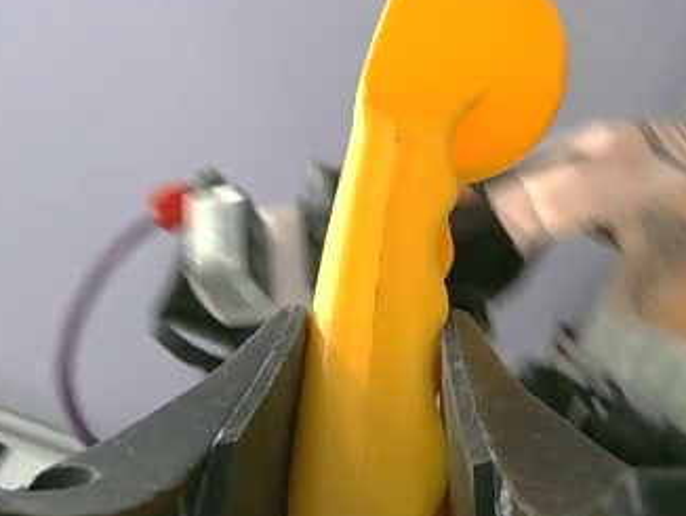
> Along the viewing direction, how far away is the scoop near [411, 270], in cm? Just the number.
14
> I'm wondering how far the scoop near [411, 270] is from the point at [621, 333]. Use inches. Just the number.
27
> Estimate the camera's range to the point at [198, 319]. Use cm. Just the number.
43
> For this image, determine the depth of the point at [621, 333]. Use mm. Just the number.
764
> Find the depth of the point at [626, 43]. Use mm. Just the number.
850
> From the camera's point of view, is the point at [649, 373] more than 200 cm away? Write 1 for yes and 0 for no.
0
